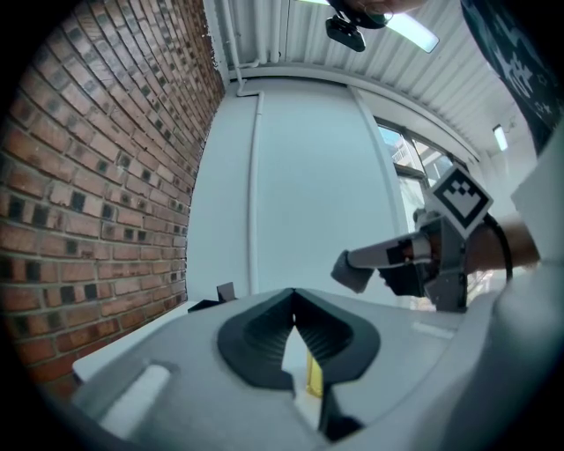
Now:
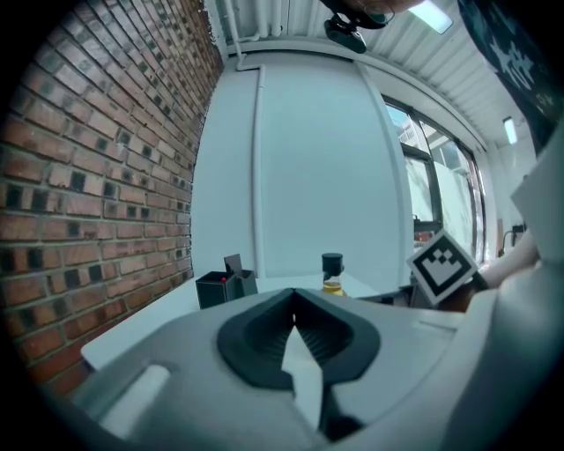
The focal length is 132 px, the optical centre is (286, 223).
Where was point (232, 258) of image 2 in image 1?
[224, 287]
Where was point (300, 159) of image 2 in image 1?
[296, 186]
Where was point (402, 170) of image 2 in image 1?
[395, 189]
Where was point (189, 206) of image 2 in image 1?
[186, 229]
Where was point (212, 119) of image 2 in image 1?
[212, 143]
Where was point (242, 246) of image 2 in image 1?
[237, 271]
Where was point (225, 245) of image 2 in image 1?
[219, 272]
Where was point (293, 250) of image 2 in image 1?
[288, 277]
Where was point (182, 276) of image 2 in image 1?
[176, 299]
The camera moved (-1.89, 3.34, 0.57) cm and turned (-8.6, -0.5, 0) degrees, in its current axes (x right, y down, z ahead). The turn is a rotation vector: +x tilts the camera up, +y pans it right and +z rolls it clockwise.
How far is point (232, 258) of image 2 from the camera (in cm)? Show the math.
In image 1: (224, 287)
Lens distortion: too large to triangulate
Depth by eye ≈ 41.4 cm
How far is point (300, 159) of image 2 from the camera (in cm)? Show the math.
In image 1: (296, 186)
Lens distortion: small
With the camera's turn undone = (296, 186) rotated by (8.6, 0.5, 0) degrees = (298, 163)
Parallax in y = 163 - 159 = 4 px, too small to triangulate
Depth by eye ≈ 67.5 cm
